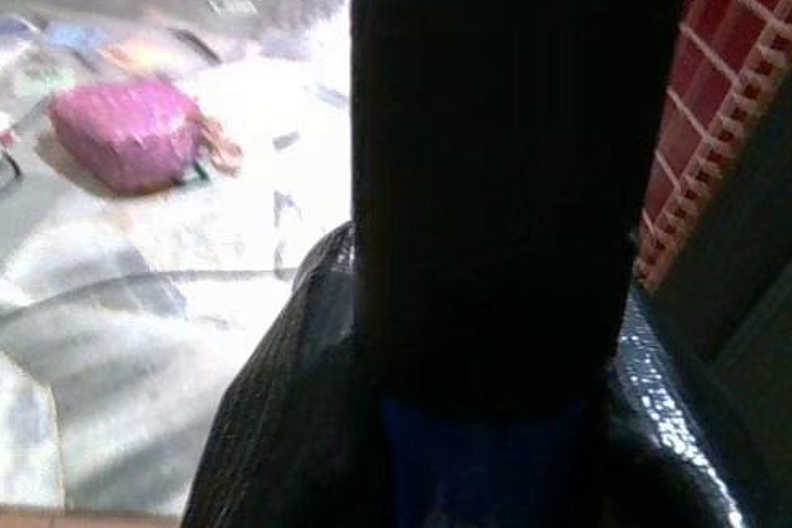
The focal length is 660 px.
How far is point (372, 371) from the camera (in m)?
0.06
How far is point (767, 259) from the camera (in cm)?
57.0
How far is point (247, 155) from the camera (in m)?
1.45
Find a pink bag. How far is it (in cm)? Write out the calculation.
Location: (131, 131)
Edge pixels: (61, 144), (200, 130)
Size in pixels = √((200 - 61)² + (144 - 130)²) = 140 px
Actual size ≈ 26.8 cm
Depth = focal length · actual size / size in pixels = 660 · 26.8 / 140 = 126.3 cm
